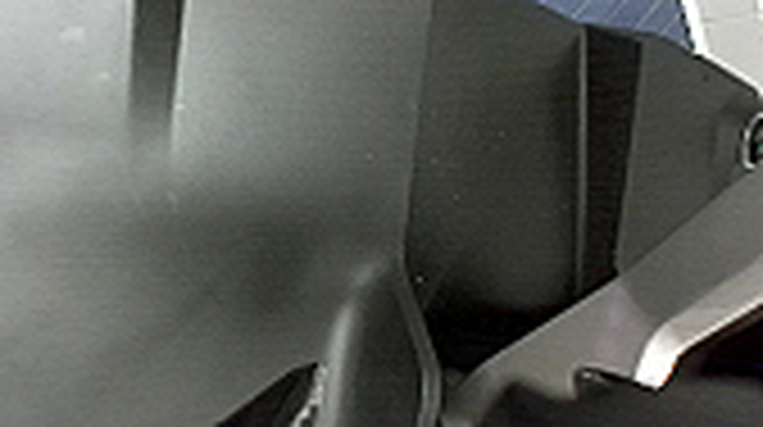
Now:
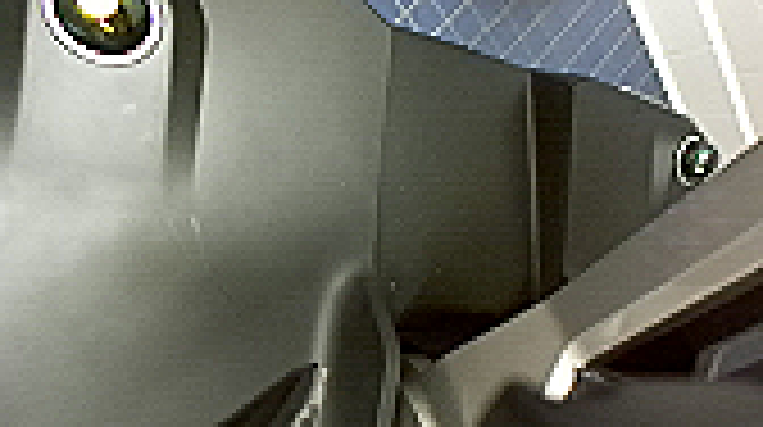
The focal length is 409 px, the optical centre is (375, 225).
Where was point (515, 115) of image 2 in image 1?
[564, 79]
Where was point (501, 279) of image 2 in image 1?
[542, 273]
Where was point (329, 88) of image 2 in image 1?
[352, 26]
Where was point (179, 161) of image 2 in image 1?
[152, 118]
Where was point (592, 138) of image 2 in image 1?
[657, 109]
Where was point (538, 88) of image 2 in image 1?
[592, 47]
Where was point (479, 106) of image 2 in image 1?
[524, 65]
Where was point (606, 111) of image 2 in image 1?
[673, 77]
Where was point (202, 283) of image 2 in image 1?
[182, 282]
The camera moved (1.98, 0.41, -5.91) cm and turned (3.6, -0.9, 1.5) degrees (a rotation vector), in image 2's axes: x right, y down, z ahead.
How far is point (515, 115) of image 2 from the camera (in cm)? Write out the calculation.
In image 1: (564, 79)
Lens distortion: small
Corrected for the turn = (564, 79) rotated by (-3.6, 0.9, -1.5) degrees = (564, 102)
Shift in x = 564 - 515 = 49 px
Pixels from centre = 564 - 375 = 189 px
Depth = (focal length * move right - pixels from centre * move ahead) / shift = (409 * 1.98 - 189 * (-5.91)) / 49 = (809.82 - (-1116.99)) / 49 = 1926.81 / 49 = 39.3 cm
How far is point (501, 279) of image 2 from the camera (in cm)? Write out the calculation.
In image 1: (542, 273)
Lens distortion: small
Corrected for the turn = (542, 273) rotated by (-3.6, 0.9, -1.5) degrees = (553, 295)
Shift in x = 553 - 501 = 52 px
Pixels from centre = 553 - 375 = 178 px
Depth = (focal length * move right - pixels from centre * move ahead) / shift = (409 * 1.98 - 178 * (-5.91)) / 52 = (809.82 - (-1051.98)) / 52 = 1861.8 / 52 = 35.8 cm
